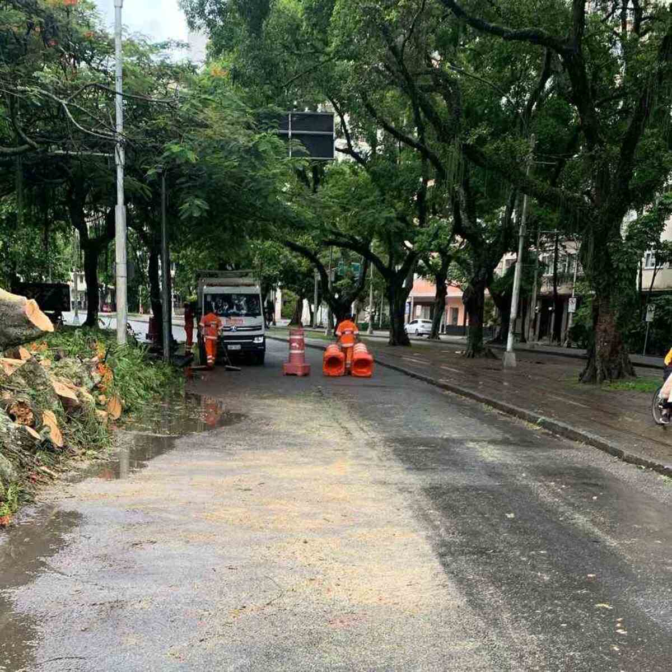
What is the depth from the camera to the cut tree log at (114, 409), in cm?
958.6
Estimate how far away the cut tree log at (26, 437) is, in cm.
648.8
